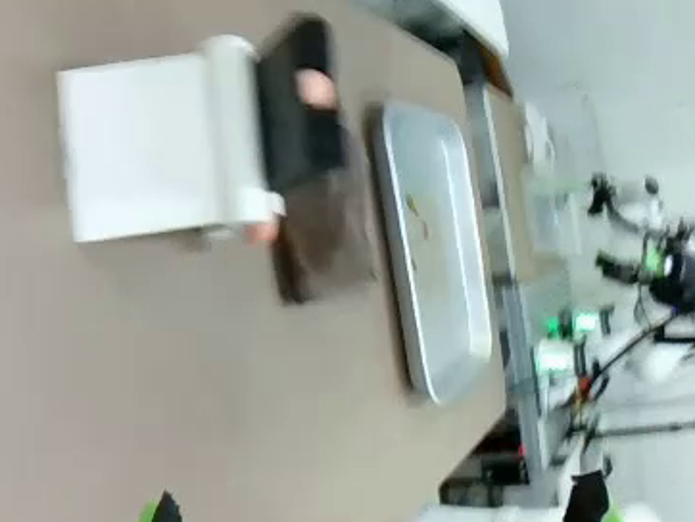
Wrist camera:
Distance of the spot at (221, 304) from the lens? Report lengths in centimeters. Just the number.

49.6

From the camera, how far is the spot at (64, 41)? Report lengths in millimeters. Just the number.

385

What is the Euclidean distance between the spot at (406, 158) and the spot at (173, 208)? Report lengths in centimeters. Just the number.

51.4

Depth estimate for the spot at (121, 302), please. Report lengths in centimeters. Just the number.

40.8

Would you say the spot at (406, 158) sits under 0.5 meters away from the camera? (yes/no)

no

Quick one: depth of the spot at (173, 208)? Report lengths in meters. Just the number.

0.386

